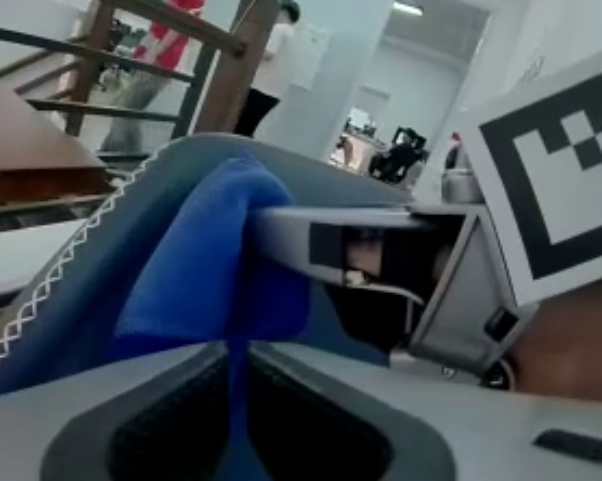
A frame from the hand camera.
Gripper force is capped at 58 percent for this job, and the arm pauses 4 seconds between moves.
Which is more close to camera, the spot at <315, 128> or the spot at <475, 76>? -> spot at <475, 76>
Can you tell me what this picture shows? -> A wrist camera looks past dark gripper jaws at a blue cloth draped over a grey padded surface, with another gripper-like device touching it and people in the room behind.
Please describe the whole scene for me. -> In the foreground, dark gripper fingers point toward a bright blue cloth on a grey surface with white zigzag stitching along its edge. A grey mechanical device with a black-and-white square marker reaches in from the right. Behind, there are wooden posts with dark rails, pale walls, a doorway and a couple of people.
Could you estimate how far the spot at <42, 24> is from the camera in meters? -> 1.45
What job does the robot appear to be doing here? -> It seems to be handling a piece of blue fabric with its grippers.
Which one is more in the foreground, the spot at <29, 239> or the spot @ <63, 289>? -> spot @ <63, 289>
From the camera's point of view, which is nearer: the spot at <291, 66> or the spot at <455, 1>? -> spot at <455, 1>
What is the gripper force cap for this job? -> The gripper force is capped at 58 percent.
